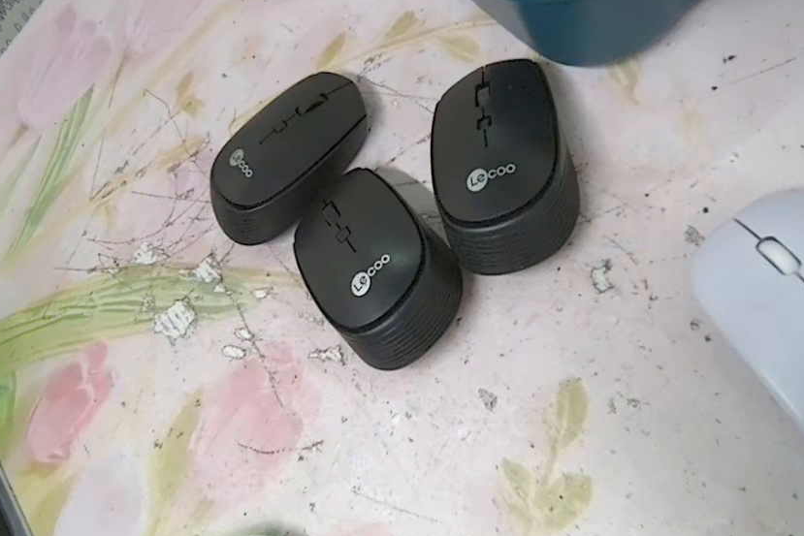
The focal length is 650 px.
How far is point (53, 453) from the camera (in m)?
0.356
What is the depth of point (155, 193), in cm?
39.8
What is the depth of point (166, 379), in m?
0.341
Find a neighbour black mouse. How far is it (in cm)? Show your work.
Location: (379, 270)
Edges: (323, 314), (425, 226)
Span in the image = sqrt((425 - 323)^2 + (314 - 226)^2) = 135 px
Real span ≈ 5.5 cm
Distance = focal length * real span / span in the image = 650 * 5.5 / 135 = 26.5 cm
